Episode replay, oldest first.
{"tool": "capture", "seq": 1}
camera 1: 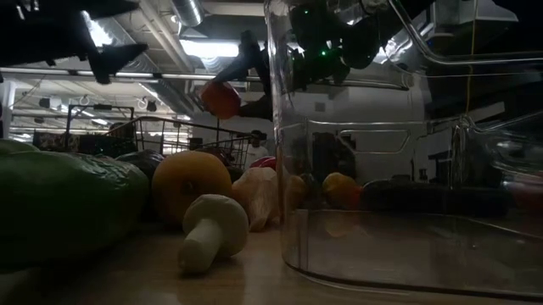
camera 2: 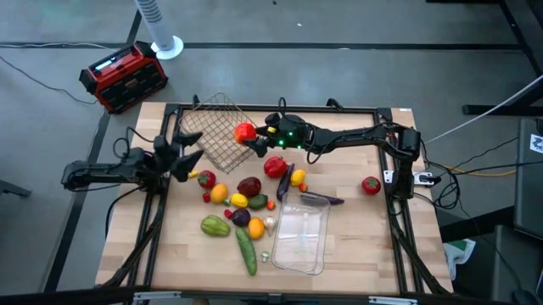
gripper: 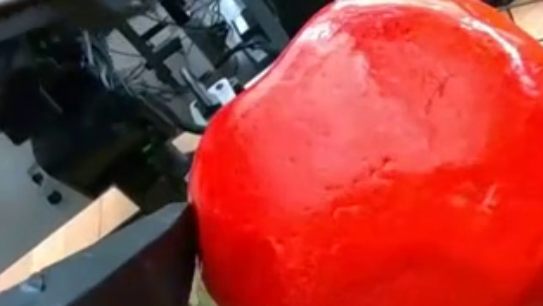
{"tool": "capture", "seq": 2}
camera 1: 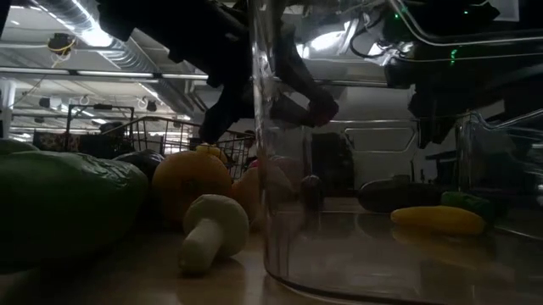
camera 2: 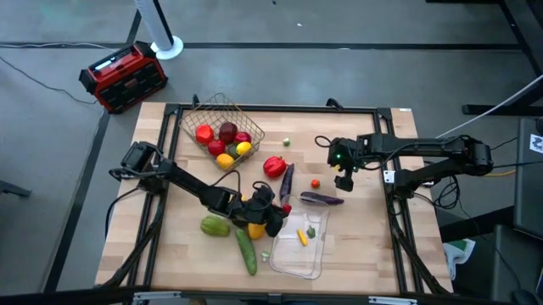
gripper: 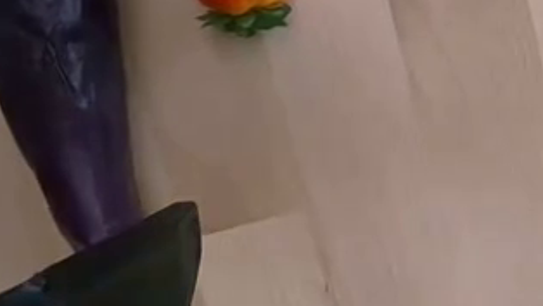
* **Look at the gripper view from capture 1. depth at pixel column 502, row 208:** 8.2 centimeters
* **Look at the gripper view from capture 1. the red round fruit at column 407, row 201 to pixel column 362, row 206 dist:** 0.7 centimeters
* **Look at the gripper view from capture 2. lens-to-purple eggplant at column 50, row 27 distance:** 17.7 centimeters
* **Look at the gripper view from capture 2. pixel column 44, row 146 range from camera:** 18.5 centimeters
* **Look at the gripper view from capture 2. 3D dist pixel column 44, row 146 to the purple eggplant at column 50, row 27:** 3.7 centimeters
